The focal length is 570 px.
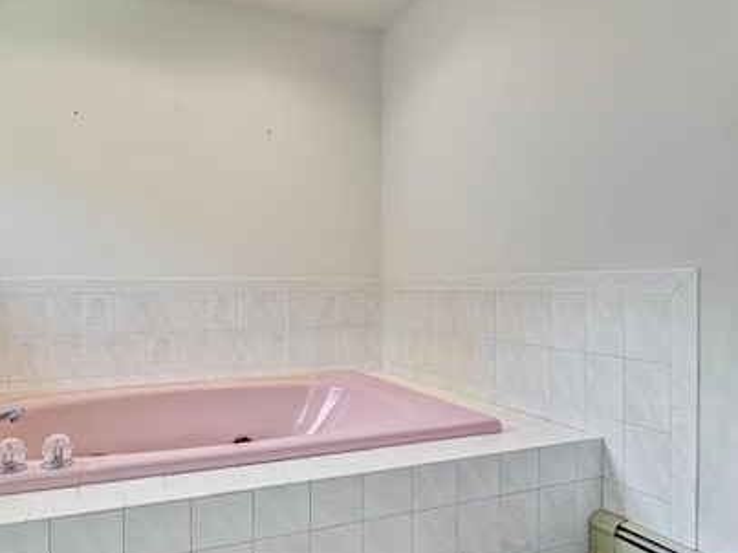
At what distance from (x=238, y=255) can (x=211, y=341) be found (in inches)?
18.0

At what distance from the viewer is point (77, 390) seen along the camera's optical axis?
236cm

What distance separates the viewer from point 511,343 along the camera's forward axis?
2334 mm

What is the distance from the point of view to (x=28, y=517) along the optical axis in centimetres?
121

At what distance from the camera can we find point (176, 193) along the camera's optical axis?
2.71 meters

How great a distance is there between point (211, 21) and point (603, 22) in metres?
1.83

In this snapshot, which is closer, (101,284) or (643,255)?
(643,255)

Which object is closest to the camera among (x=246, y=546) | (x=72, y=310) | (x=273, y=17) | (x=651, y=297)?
(x=246, y=546)

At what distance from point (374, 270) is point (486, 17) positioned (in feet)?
4.55

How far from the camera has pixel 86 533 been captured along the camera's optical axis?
1.25m

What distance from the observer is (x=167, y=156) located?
2.69 m

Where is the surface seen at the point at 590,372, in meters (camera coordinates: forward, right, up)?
(2.01, 0.75, -0.33)

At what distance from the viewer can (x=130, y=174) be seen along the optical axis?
8.56 feet

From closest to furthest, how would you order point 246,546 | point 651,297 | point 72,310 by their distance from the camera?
point 246,546
point 651,297
point 72,310

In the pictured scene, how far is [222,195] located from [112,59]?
80 cm

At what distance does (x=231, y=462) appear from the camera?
157 centimetres

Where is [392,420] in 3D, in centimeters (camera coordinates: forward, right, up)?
(229, 9, -58)

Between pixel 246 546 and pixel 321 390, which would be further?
pixel 321 390

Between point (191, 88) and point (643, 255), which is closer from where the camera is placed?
point (643, 255)

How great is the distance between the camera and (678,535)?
1.74 metres

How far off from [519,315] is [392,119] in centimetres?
139

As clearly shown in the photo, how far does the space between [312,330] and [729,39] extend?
6.90 ft

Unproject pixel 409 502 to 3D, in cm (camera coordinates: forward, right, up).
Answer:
(164, 11, -65)
